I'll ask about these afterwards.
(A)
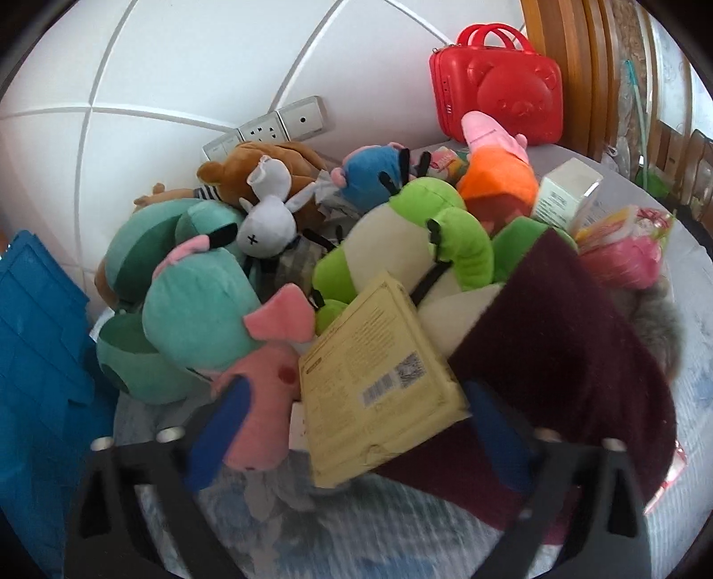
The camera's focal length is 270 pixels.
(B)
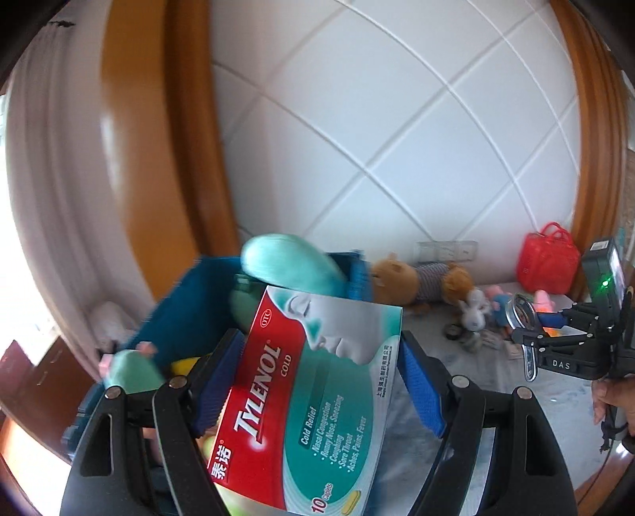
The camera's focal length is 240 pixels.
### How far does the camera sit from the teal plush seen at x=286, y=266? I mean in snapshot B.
45.5 centimeters.

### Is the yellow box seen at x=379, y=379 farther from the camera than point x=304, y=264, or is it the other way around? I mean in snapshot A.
Point x=304, y=264.

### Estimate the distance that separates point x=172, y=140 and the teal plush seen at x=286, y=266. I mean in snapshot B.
51.3 centimeters.

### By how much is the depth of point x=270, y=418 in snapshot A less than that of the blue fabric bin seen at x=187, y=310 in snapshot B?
30.9 centimeters.

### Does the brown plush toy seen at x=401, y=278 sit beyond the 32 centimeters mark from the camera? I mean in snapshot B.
Yes.

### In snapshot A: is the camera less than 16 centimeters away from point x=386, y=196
No.

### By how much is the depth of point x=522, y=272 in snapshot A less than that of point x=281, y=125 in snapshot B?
53.6 centimeters.

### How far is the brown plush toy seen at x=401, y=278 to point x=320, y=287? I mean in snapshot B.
34.3 centimeters.

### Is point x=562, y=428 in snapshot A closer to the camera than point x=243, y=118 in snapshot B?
Yes.

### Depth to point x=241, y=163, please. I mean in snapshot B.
70.8 centimeters.

